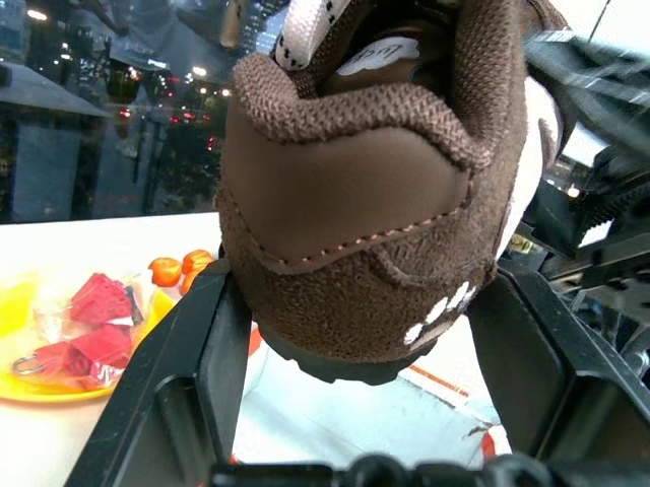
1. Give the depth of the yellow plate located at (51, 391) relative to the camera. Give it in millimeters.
310 mm.
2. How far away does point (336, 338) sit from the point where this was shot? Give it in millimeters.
74 mm.
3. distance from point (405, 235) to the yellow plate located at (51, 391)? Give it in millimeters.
358 mm.
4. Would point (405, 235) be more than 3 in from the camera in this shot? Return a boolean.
False
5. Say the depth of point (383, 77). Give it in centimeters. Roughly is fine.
8 cm.
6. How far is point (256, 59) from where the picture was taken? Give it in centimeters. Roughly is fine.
7 cm.
